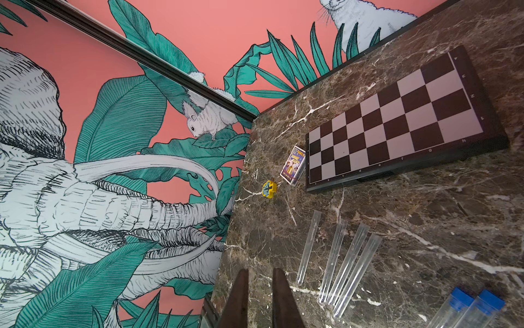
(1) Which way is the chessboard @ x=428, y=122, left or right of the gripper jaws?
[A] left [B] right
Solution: B
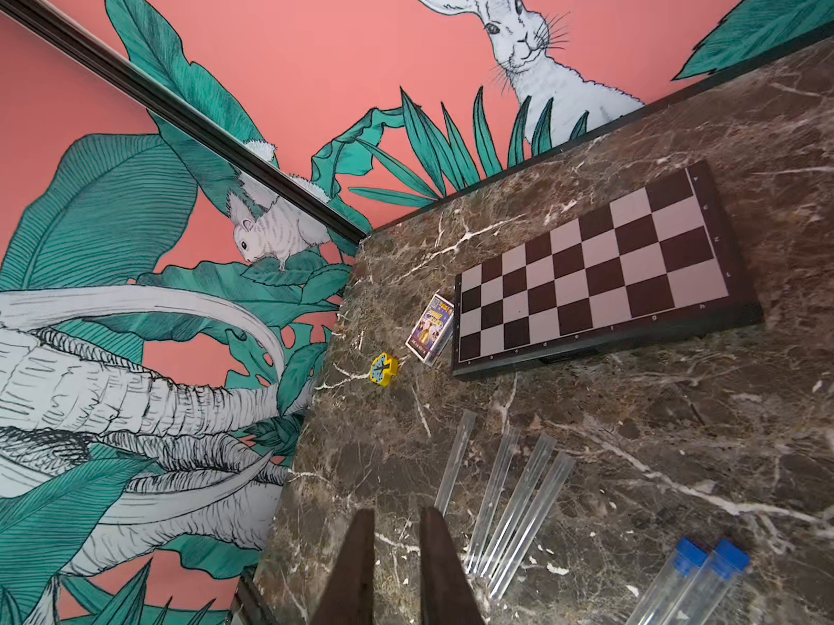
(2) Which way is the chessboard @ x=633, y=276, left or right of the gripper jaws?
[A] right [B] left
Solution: A
